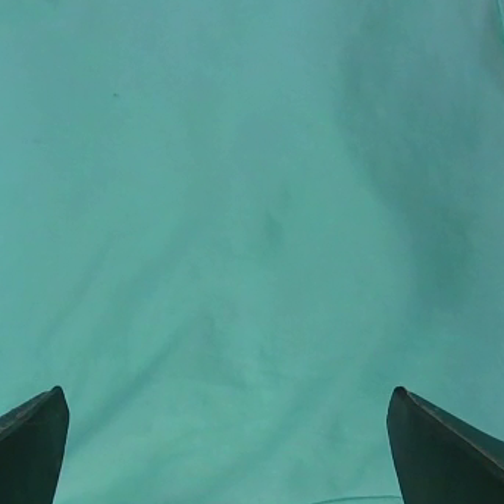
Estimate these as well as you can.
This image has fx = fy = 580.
<question>How long is a straight line from the fingertips to the teal cloth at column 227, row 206 in cm?</question>
<answer>18.9</answer>
